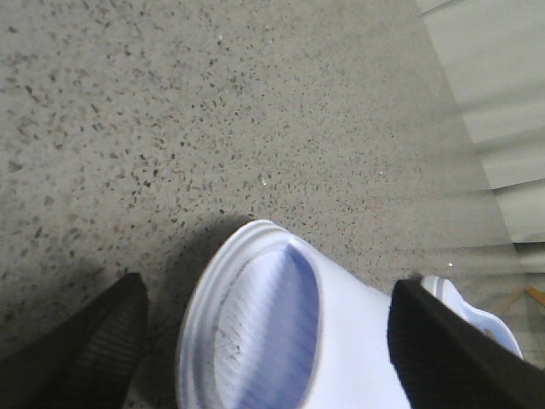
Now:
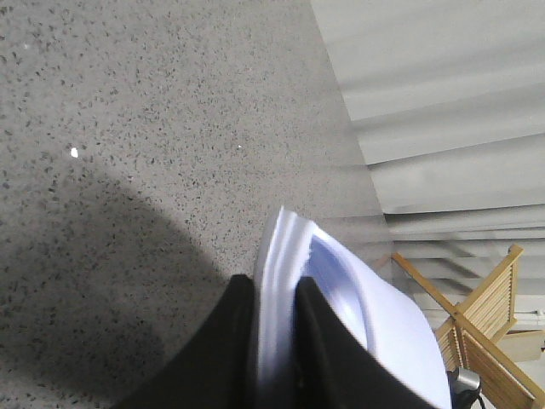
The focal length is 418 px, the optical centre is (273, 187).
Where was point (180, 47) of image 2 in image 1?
[329, 79]
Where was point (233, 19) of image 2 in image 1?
[367, 50]
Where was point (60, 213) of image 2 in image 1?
hidden
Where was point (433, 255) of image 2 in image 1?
out of view
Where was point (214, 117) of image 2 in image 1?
[359, 143]
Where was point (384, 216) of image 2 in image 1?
[513, 245]
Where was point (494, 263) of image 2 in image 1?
out of view
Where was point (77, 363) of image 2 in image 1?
hidden
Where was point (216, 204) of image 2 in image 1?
[367, 228]
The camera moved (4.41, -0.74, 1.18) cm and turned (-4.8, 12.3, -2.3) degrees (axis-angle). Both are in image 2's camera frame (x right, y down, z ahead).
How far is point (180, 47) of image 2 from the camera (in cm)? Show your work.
Same point in image 1: (329, 79)
Lens distortion: small
Corrected for the turn = (329, 79) rotated by (4.8, -12.3, 2.3) degrees = (244, 42)
Parallax in x = 244 − 180 = 64 px
Pixels from centre = 244 − 273 = -29 px
Depth = (focal length × move right − pixels from centre × move ahead) ÷ parallax = (418 × 4.41 − (-29) × 1.18) ÷ 64 = (1843.38 − (-34.22)) ÷ 64 = 1877.6 ÷ 64 = 29.3 cm
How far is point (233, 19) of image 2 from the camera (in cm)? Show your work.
Same point in image 1: (367, 50)
Lens distortion: small
Corrected for the turn = (367, 50) rotated by (4.8, -12.3, 2.3) degrees = (283, 16)
Parallax in x = 283 − 233 = 50 px
Pixels from centre = 283 − 273 = 10 px
Depth = (focal length × move right − pixels from centre × move ahead) ÷ parallax = (418 × 4.41 − 10 × 1.18) ÷ 50 = (1843.38 − 11.8) ÷ 50 = 1831.58 ÷ 50 = 36.6 cm
